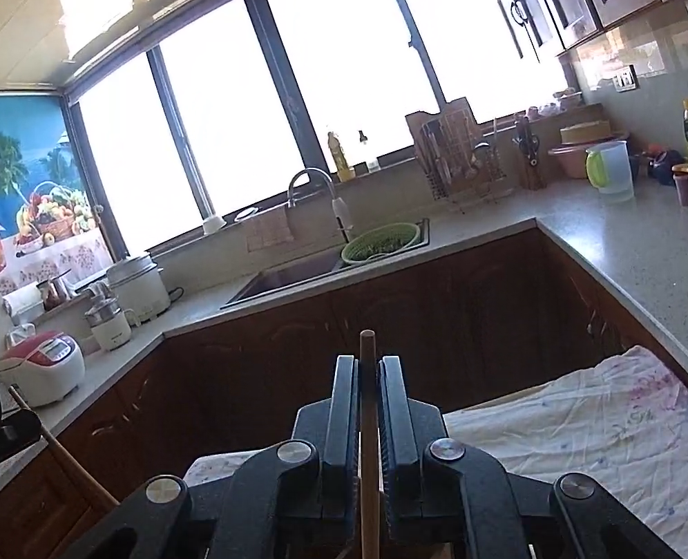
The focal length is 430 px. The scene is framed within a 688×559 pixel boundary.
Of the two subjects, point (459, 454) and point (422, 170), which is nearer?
point (459, 454)

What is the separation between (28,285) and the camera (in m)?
1.642

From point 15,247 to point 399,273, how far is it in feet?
5.874

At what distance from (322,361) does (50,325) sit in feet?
4.108

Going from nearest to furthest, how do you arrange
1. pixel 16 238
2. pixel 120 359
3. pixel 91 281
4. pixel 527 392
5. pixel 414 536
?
pixel 414 536, pixel 527 392, pixel 120 359, pixel 16 238, pixel 91 281

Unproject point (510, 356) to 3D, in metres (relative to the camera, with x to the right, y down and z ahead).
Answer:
(0.560, 0.265, 1.353)

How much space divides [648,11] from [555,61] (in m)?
1.229

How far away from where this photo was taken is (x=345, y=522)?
70 millimetres

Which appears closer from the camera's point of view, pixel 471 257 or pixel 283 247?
pixel 471 257

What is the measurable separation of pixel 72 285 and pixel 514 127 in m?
2.115

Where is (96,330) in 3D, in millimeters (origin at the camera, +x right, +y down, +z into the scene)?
(-1031, 222, 1551)

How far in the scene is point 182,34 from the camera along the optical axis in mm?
1923

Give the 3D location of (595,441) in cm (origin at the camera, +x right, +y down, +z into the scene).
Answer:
(29.7, 19.7, 41.7)

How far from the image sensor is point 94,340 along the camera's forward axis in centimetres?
166.6

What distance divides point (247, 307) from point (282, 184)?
0.843 m

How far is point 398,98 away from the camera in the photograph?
184.5cm

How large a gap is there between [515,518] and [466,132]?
160.4cm

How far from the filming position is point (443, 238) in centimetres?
136.3

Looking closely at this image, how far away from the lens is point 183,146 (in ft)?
6.893

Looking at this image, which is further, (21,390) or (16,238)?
(16,238)

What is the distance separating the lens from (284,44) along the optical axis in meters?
1.856

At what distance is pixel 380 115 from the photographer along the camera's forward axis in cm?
188.3

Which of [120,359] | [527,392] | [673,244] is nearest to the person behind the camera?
[527,392]
